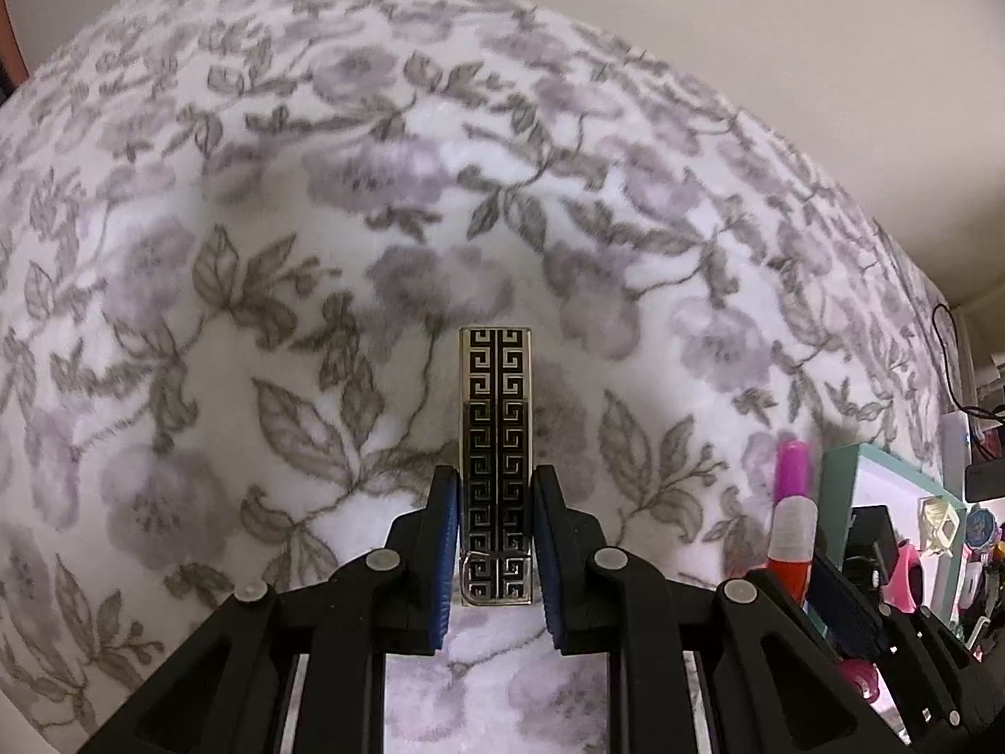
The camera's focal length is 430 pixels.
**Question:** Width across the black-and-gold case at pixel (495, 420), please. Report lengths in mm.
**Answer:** 20 mm

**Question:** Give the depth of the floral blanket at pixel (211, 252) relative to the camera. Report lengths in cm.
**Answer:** 17.6 cm

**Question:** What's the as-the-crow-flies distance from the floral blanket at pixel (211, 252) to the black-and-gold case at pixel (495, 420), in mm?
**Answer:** 168 mm

